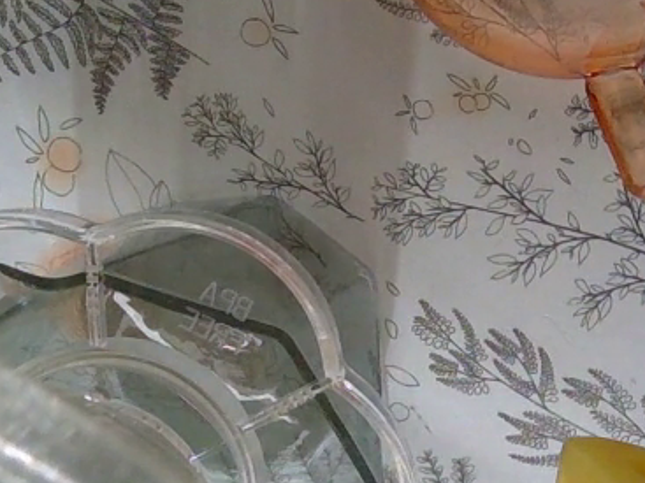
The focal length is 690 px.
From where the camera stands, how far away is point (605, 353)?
7.99 inches

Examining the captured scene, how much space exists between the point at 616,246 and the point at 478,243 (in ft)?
0.130

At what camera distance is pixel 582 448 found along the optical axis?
0.288 ft

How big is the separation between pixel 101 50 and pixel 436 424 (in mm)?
149

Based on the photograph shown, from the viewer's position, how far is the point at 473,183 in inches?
7.74

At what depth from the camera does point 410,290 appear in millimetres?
203

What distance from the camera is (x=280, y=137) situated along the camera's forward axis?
0.648 ft

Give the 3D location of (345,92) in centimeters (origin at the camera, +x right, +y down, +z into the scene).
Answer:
(0.7, -4.3, 19.4)

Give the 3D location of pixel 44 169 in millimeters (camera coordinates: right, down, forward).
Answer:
(-82, -21, 203)

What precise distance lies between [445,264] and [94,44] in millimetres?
120

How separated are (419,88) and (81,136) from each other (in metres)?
0.099

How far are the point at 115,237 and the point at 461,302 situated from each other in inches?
4.04

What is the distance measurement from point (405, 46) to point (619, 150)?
2.61 inches

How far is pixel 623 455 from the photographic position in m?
0.084

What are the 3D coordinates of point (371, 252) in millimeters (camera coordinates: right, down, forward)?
(14, 3, 202)

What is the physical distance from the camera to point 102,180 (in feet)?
0.664

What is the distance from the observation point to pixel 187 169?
0.201 m

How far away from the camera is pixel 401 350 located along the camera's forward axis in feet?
0.676
